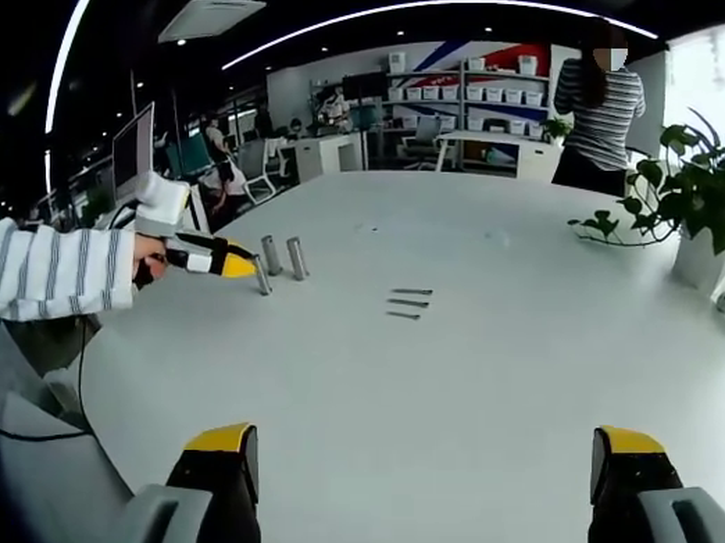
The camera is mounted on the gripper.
The spot at (360, 86) lies at roughly 3.596m from the camera.
Seen from the camera, of the spot at (336, 470) and the spot at (313, 232) the further one is the spot at (313, 232).
As far as I can tell, the spot at (235, 311) is 0.411m from the camera.
Straight-line distance, the spot at (313, 232) to the spot at (342, 415): 0.456m.
The depth of the spot at (263, 165) is 2.605m.
Of the spot at (388, 203) and the spot at (342, 415), the more remote from the camera is the spot at (388, 203).
